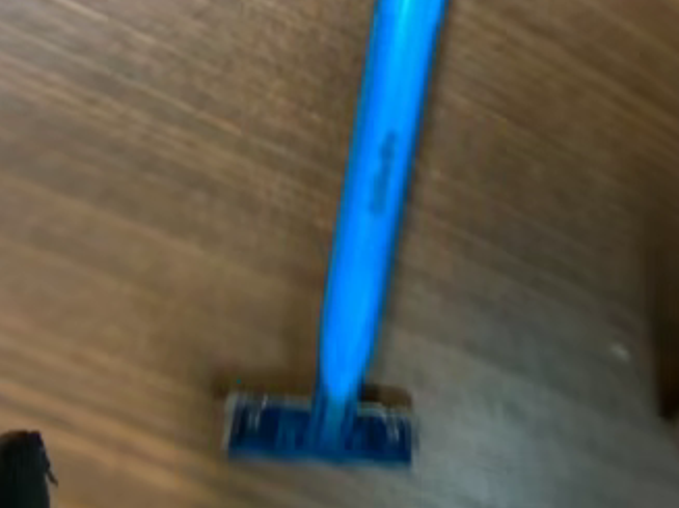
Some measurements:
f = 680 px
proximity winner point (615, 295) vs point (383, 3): point (383, 3)
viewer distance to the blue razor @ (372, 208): 4.7 inches
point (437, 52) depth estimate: 4.8 inches
